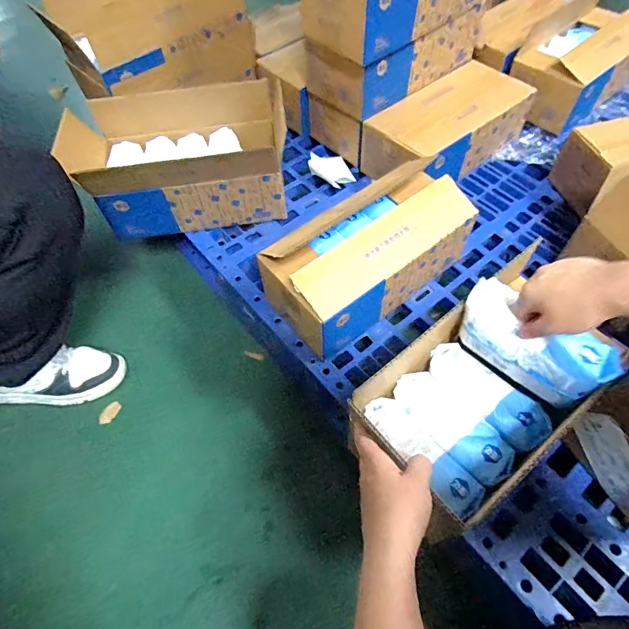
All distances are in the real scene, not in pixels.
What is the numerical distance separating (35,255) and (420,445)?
2.439ft

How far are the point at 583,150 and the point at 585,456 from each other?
543mm

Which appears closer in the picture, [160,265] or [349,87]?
[349,87]

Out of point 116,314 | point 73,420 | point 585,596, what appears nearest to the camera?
point 585,596

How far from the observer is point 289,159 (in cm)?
97.0

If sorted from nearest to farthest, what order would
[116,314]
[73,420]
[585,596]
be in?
[585,596] → [73,420] → [116,314]

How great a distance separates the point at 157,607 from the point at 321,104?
0.93 metres

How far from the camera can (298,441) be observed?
2.569 feet

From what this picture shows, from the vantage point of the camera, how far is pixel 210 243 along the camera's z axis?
0.83 metres

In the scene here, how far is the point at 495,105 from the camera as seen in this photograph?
824 millimetres

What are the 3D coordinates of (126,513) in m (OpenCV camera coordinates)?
(-0.336, 0.356, 0.764)

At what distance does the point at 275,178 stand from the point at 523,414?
549 mm

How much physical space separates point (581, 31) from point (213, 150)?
0.88 m

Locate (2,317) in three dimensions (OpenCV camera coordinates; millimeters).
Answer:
(-547, 5, 751)

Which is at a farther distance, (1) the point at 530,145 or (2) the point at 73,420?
(1) the point at 530,145

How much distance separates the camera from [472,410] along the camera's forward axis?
0.53m

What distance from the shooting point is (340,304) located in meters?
0.61

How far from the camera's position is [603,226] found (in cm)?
65.1

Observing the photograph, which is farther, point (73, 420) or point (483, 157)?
point (483, 157)

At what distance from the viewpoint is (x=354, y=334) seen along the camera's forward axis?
69.6 cm

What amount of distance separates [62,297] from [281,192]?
18.22 inches

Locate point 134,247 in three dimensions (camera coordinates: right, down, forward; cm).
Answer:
(-37.4, -14.0, 88.9)

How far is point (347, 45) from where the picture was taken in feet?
2.29
